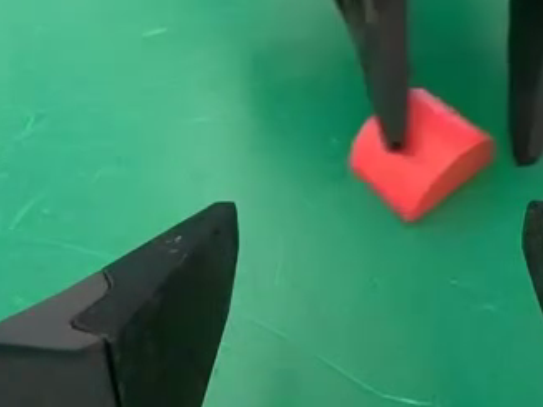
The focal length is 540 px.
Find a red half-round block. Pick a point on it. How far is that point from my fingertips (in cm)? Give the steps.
Where the fingertips would meet: pixel (381, 236), depth ≈ 11.0 cm
Red half-round block: pixel (414, 175), depth ≈ 16.0 cm
Ahead = object depth - fingertip depth = 16.0 - 11.0 = 5.0 cm
Right of the fingertips ≈ 1.4 cm
Down from the fingertips ≈ -0.9 cm
Straight-line distance = sqrt(ahead^2 + right^2 + down^2) = sqrt(5.0^2 + 1.4^2 + (-0.9)^2) = 5.3 cm
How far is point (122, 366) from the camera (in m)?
0.061
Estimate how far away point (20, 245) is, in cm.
16.4
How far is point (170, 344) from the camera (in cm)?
7.4
